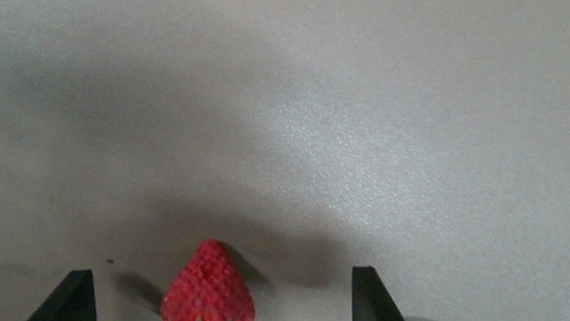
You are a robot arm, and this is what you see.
In a straight line, how far is the strawberry from the fingertips? Roughly is fine. -> 0.03 meters
